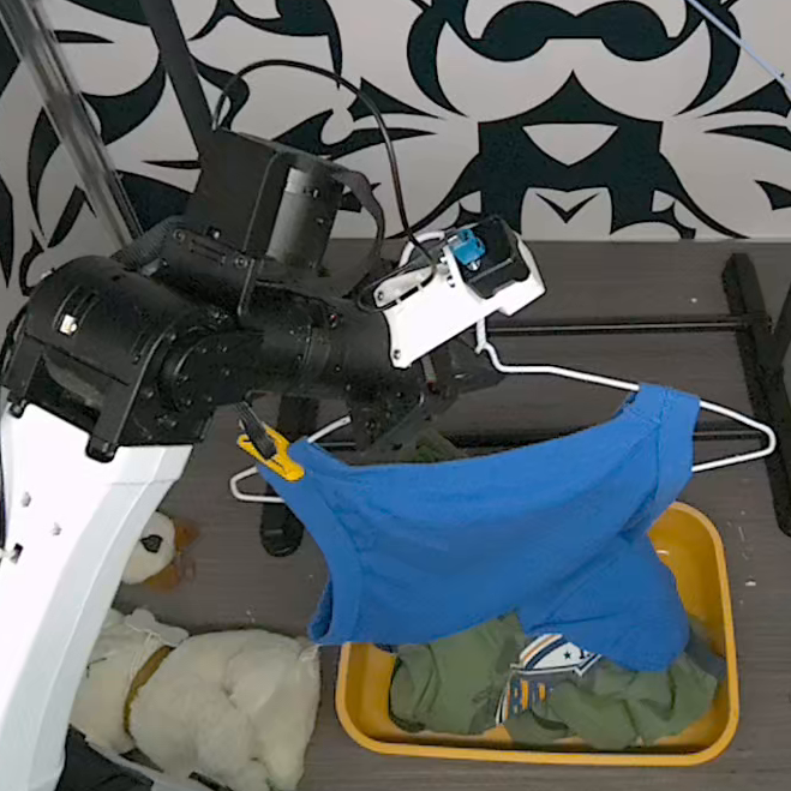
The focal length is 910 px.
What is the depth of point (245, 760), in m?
0.716
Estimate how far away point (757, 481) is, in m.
1.018
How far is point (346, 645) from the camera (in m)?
0.814
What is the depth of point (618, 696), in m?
0.777
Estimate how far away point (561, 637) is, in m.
0.785
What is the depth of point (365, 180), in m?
0.456
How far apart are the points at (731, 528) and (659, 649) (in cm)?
23.0
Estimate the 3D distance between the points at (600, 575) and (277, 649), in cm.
29.0
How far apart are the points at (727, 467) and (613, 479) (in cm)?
8.0
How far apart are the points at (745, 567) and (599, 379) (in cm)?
45.6
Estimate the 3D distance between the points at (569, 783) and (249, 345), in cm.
58.7
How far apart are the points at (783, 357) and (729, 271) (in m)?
0.185
